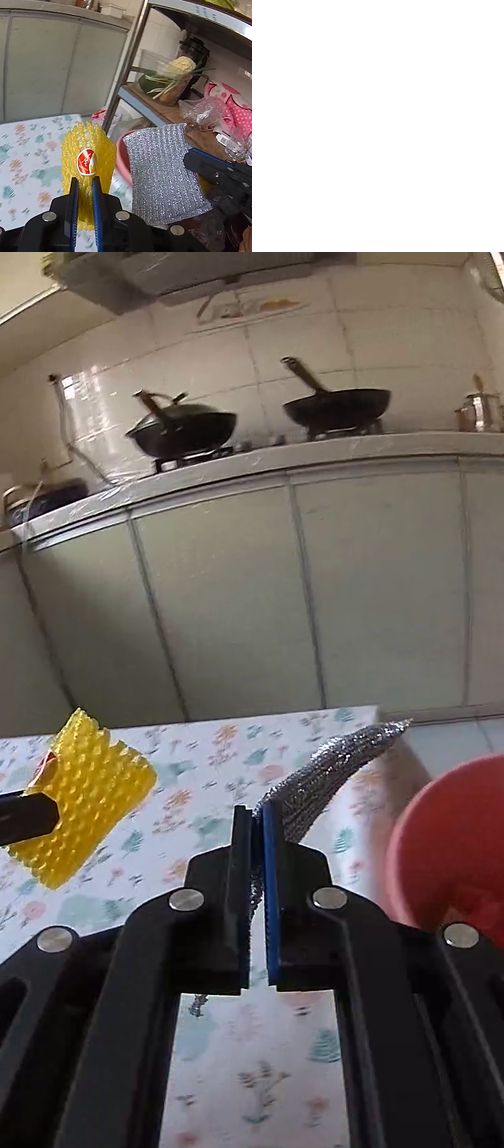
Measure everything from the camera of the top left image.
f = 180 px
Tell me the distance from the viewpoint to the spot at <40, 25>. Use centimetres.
71.9
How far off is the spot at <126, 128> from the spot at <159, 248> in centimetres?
64.0
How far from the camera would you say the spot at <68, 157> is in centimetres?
12.9
